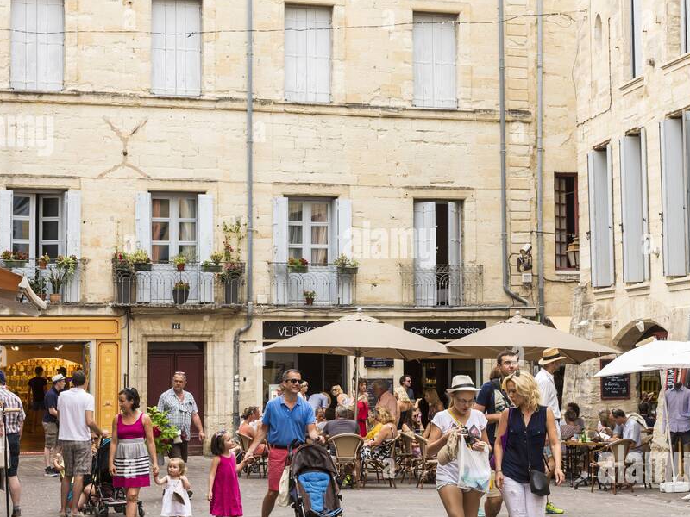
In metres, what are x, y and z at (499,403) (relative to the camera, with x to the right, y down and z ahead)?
(1.58, 1.48, 14.83)

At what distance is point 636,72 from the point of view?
80.4ft

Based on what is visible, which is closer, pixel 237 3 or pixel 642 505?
pixel 642 505

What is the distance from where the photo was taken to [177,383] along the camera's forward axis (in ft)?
59.9

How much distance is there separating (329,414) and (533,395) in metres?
13.1

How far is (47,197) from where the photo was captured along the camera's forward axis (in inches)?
1170

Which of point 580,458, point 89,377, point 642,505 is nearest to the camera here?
point 642,505

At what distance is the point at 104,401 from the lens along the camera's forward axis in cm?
2930

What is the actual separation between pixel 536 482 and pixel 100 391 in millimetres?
20331

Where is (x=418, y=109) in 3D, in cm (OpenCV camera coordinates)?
(158, -319, 3136)

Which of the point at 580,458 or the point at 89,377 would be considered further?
the point at 89,377

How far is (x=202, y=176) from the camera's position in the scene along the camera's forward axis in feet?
99.1

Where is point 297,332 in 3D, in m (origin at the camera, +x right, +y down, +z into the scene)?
(-0.99, 1.53, 30.30)

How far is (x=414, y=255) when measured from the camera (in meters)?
31.3

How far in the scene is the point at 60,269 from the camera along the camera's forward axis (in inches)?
1146

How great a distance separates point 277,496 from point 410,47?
18.5m

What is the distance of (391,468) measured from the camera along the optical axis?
2122 centimetres

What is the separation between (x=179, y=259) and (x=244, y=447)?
7913 mm

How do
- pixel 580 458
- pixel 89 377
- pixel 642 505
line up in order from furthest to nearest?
pixel 89 377
pixel 580 458
pixel 642 505

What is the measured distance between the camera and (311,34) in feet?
102

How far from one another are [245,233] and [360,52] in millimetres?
4676

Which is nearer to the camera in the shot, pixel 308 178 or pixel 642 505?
pixel 642 505

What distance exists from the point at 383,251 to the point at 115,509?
15008 millimetres
